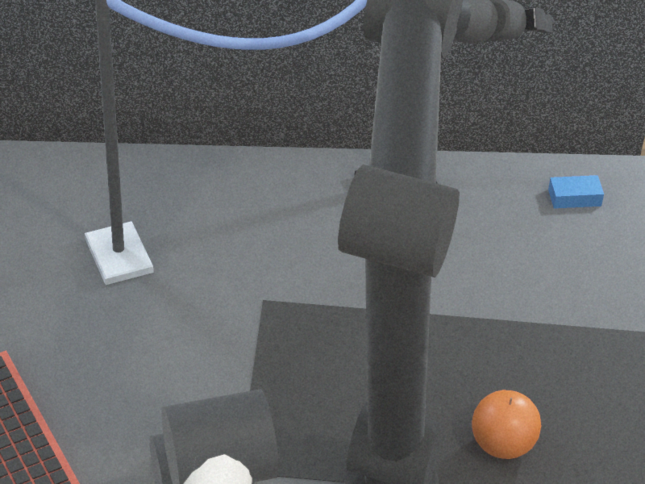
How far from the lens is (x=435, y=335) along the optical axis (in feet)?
6.795

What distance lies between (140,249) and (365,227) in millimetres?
751

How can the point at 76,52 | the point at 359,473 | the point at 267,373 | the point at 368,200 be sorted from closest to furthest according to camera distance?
1. the point at 368,200
2. the point at 359,473
3. the point at 267,373
4. the point at 76,52

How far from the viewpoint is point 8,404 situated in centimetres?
195.0

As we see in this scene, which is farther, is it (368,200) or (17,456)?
(17,456)

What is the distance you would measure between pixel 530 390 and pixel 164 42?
72.7 centimetres

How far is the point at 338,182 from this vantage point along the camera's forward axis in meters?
2.266

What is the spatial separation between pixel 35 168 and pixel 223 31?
0.321m

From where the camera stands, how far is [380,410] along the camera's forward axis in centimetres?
170.7

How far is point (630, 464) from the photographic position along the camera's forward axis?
194.0 centimetres

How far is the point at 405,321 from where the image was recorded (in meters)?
1.555

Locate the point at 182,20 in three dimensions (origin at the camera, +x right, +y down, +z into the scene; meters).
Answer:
(-0.193, -0.305, 2.301)

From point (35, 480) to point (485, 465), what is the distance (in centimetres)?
51.4

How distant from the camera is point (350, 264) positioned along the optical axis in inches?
84.86

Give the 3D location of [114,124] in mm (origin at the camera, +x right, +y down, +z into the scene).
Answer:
(-248, -139, 1986)

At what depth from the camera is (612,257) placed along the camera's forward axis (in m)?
2.183

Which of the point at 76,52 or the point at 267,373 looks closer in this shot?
the point at 267,373

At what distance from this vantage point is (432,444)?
178.5 cm

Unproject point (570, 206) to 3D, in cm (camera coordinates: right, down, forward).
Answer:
(33.3, -4.8, 224.6)

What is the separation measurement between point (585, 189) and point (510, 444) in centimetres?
48.1

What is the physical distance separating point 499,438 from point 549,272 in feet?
1.107

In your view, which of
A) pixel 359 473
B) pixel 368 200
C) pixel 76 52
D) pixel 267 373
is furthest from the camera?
pixel 76 52
